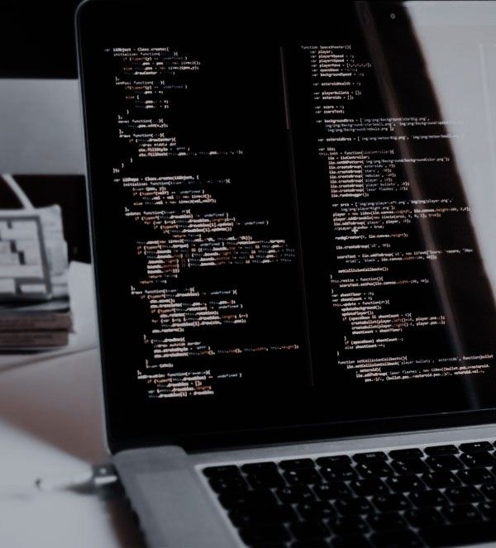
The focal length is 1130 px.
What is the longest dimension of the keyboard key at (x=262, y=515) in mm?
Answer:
28 mm
